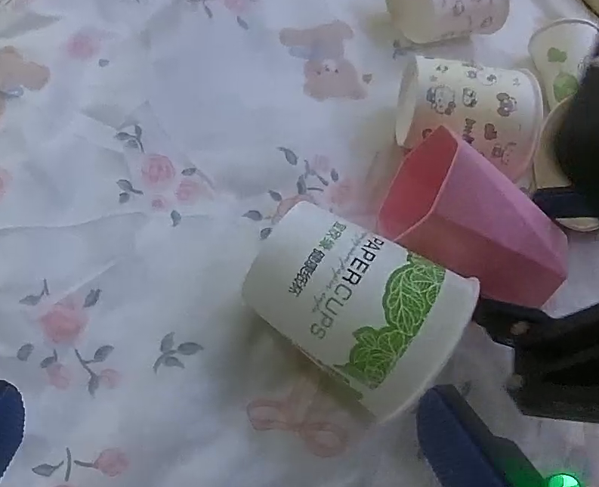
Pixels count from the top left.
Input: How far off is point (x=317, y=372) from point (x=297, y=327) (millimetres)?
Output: ~46 millimetres
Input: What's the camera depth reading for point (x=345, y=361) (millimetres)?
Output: ~170 millimetres
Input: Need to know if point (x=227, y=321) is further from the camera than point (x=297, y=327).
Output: yes
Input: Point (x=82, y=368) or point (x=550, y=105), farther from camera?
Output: point (x=550, y=105)
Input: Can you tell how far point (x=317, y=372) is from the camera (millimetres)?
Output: ~212 millimetres
